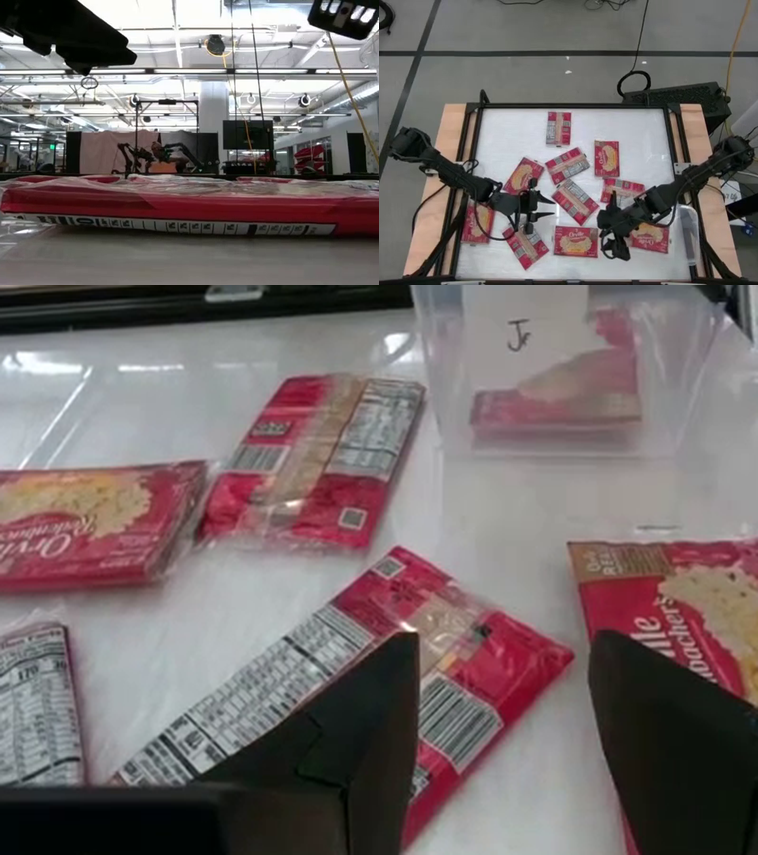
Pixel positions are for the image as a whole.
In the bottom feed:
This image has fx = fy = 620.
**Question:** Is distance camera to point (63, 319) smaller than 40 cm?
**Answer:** nope

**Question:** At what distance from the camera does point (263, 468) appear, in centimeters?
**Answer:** 37 cm

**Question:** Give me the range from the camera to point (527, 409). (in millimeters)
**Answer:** 337 mm

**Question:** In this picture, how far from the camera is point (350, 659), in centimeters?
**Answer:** 26 cm

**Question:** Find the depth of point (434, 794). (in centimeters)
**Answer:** 22 cm

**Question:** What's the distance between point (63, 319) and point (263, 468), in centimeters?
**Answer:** 34 cm

